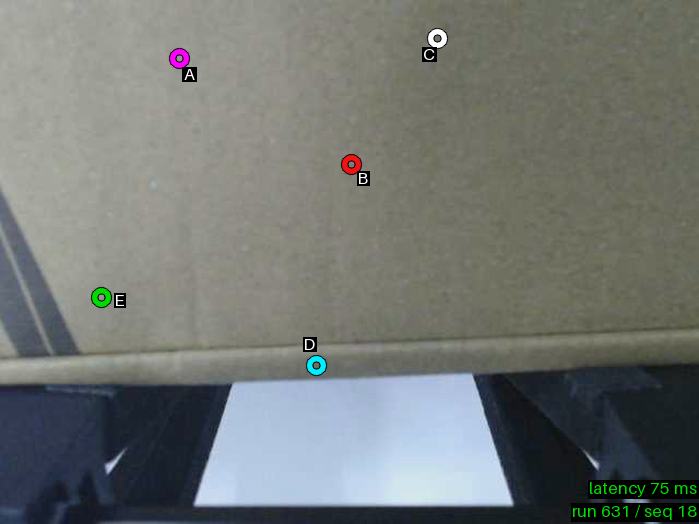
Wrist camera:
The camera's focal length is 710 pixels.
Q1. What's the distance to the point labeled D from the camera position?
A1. 92 millimeters

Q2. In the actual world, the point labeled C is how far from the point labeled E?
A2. 52 millimeters

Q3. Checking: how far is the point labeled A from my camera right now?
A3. 78 millimeters

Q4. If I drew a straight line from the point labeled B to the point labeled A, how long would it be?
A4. 22 millimeters

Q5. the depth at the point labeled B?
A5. 83 millimeters

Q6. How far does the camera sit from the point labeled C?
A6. 77 millimeters

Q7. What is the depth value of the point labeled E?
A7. 91 millimeters

